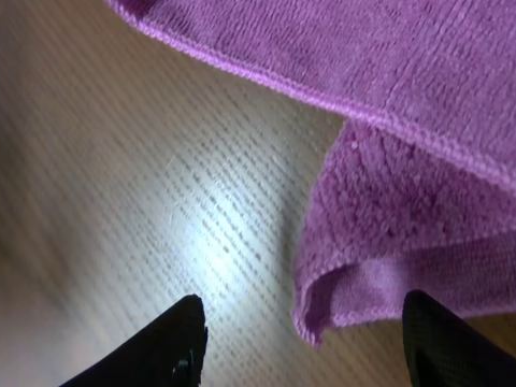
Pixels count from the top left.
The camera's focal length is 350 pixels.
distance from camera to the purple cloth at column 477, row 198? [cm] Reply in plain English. Around 9.4 cm.
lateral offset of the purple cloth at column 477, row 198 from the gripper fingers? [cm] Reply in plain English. Close to 4.9 cm right.
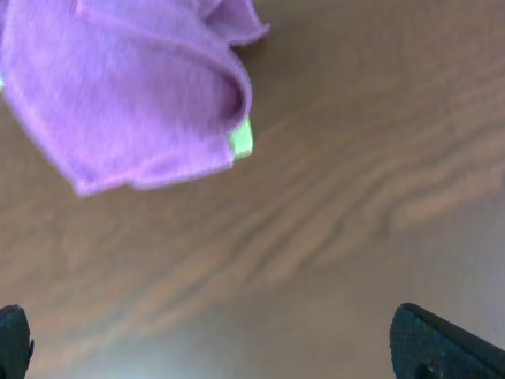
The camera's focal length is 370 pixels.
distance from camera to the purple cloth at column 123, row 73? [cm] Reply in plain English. Around 25.1 cm.
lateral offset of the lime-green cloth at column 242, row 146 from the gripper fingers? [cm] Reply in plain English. Close to 2.9 cm right.
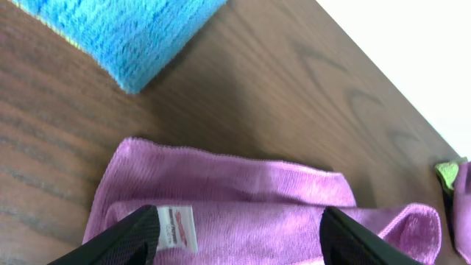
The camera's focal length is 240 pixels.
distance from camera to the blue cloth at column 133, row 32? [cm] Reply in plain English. Around 11.3 cm.
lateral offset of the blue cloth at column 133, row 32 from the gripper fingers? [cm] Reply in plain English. Close to 4.9 cm left.
